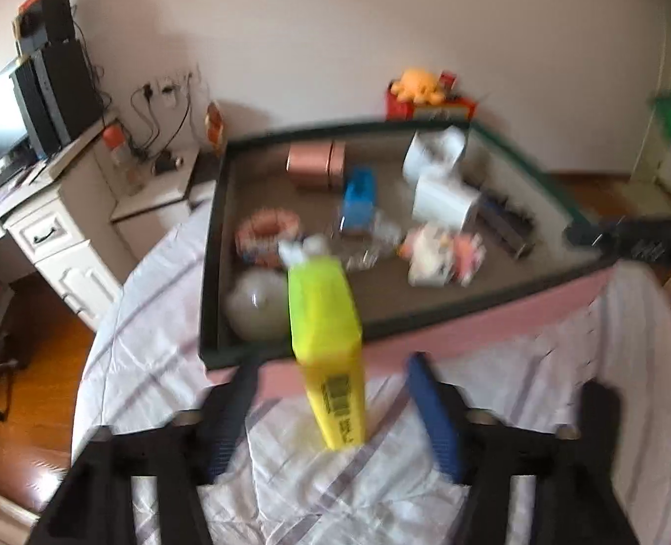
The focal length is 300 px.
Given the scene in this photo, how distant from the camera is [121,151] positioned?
754mm

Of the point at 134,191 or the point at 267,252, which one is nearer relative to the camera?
the point at 267,252

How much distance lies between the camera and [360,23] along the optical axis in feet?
2.87

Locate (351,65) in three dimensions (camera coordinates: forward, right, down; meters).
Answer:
(1.003, 0.065, -0.822)

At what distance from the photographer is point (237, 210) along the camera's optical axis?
25.4 centimetres

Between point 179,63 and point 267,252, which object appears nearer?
point 267,252

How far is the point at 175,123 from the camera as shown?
979 millimetres

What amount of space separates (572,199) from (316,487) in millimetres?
276

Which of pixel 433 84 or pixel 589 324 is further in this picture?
pixel 433 84

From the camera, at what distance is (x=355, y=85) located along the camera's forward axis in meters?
1.07

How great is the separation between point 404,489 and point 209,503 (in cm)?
10.3

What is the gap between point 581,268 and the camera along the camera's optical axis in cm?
14.6

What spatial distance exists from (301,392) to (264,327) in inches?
1.70

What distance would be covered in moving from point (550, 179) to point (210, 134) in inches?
42.90

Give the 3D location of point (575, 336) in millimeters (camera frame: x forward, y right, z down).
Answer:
(172, 181, 46)

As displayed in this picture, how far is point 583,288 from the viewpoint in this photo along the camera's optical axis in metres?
0.16

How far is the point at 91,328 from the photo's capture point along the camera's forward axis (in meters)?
1.02

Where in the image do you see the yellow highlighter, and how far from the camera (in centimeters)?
(328, 350), 9.0 centimeters
